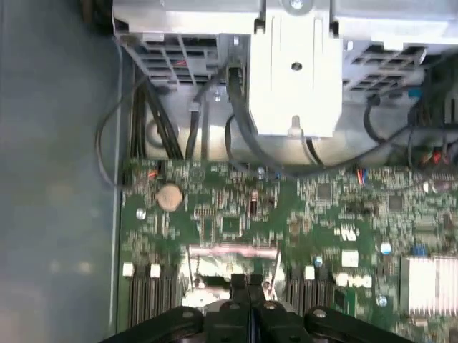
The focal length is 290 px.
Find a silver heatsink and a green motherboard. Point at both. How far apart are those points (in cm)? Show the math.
Silver heatsink: at (428, 293), depth ≈ 21.8 cm
Green motherboard: at (363, 249), depth ≈ 22.6 cm
Gap in the image plane ≈ 5.8 cm
Depth gap = 22.6 - 21.8 = 0.8 cm
Distance = √(gap in the image plane² + depth gap²) = √(5.8² + 0.8²) = 5.9 cm
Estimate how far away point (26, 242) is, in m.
0.12
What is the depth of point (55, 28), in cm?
13.6
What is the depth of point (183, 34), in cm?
15.1
